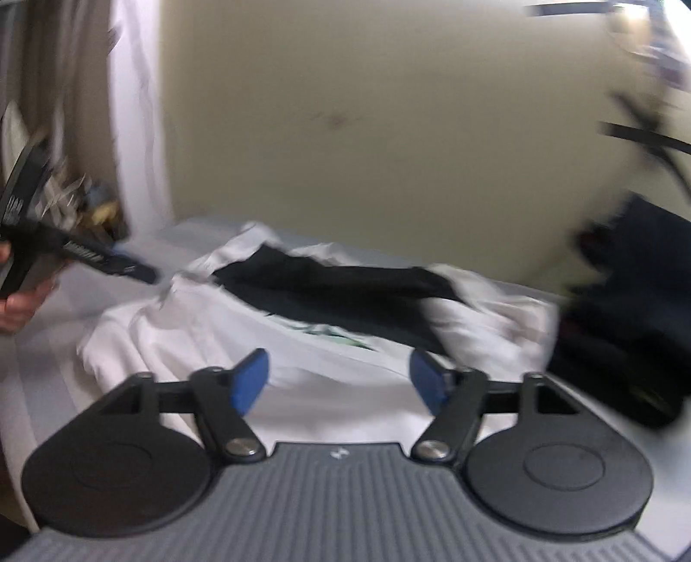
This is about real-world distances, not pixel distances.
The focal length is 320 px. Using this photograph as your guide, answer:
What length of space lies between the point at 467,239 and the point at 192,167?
65.0cm

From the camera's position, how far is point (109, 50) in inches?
17.55

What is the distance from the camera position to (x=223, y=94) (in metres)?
0.572

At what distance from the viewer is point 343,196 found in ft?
1.829

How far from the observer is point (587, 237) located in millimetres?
288

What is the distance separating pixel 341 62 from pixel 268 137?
0.210 metres

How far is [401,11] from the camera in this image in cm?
35.7

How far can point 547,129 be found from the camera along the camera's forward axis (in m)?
0.330

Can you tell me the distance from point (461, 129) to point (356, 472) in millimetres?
462

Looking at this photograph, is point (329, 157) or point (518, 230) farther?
point (329, 157)

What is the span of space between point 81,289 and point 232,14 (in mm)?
615

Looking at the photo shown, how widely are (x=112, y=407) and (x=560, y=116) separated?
0.500m

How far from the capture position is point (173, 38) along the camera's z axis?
54.8cm

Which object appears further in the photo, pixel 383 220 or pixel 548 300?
pixel 383 220

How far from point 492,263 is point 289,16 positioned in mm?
562

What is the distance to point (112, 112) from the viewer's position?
535mm

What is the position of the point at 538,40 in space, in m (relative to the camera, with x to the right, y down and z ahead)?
(0.269, -0.318, 0.277)

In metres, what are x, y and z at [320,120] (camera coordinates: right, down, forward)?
(-0.033, -0.272, 0.513)

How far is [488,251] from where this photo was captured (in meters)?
0.454

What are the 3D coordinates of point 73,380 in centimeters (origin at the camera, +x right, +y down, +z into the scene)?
(-31.1, 12.2, 26.2)

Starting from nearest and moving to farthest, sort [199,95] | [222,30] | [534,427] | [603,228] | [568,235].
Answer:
[534,427], [603,228], [568,235], [222,30], [199,95]

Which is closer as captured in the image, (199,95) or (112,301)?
(112,301)

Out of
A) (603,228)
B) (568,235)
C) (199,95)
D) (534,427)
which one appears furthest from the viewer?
(199,95)
